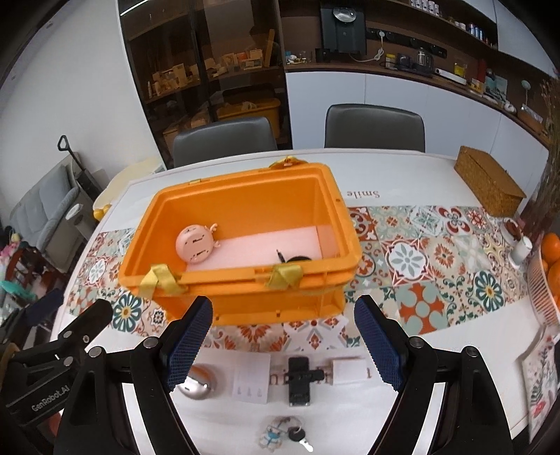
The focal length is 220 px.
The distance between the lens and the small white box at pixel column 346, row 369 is 9 in.
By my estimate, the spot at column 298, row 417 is 8 in from the camera.
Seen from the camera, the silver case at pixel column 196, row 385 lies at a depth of 9 in.
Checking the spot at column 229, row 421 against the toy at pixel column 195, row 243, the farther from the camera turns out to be the toy at pixel column 195, row 243.
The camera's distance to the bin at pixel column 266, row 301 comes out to 11 in.
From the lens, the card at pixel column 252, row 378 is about 10 in away.
